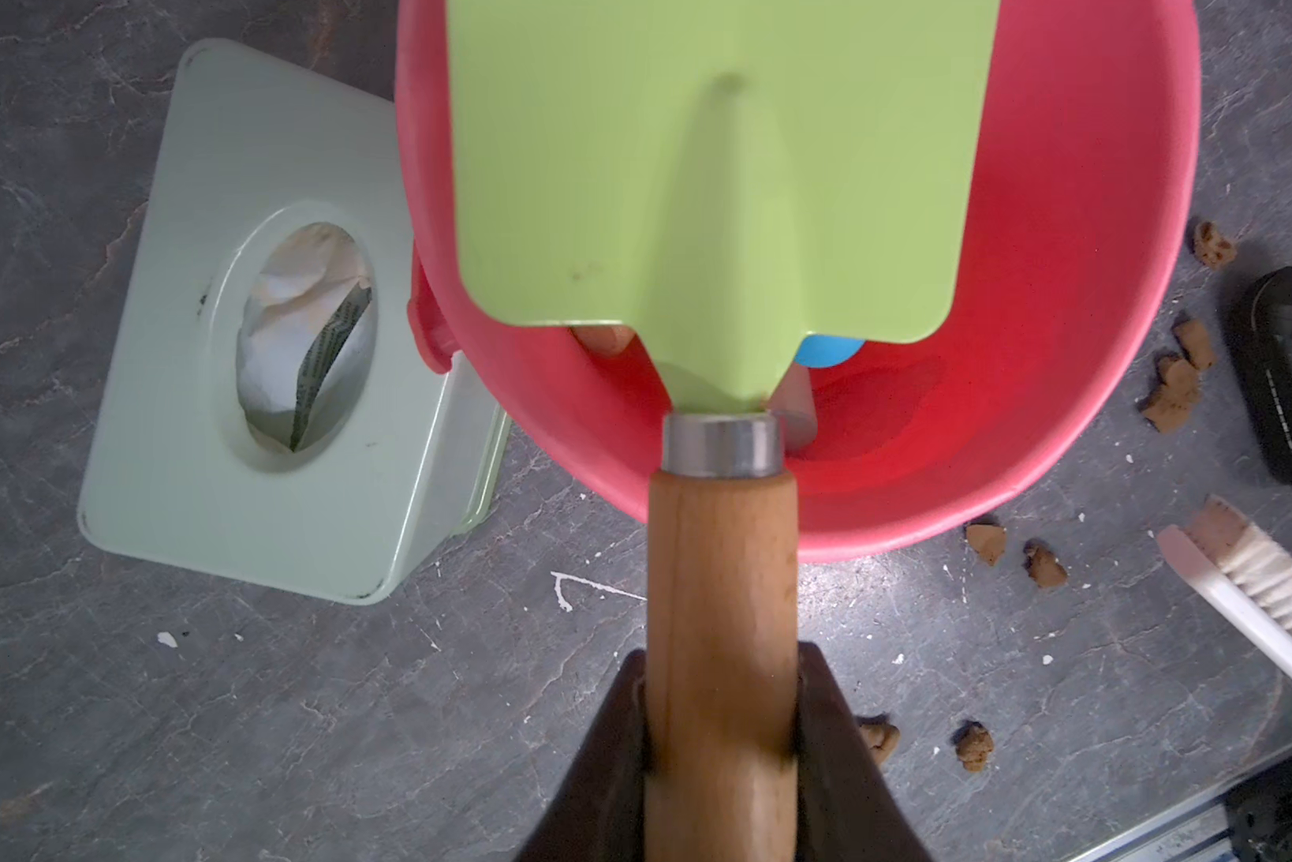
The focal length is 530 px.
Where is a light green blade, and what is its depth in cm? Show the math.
Location: (715, 99)
Edge pixels: (455, 170), (970, 170)
Apparent size = 970 − 455 = 515 px
True size ≈ 6.9 cm
Distance = focal length × true size ÷ apparent size = 530 × 6.9 ÷ 515 = 7.1 cm
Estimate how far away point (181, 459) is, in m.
0.18
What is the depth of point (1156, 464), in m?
0.37
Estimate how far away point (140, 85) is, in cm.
25.4
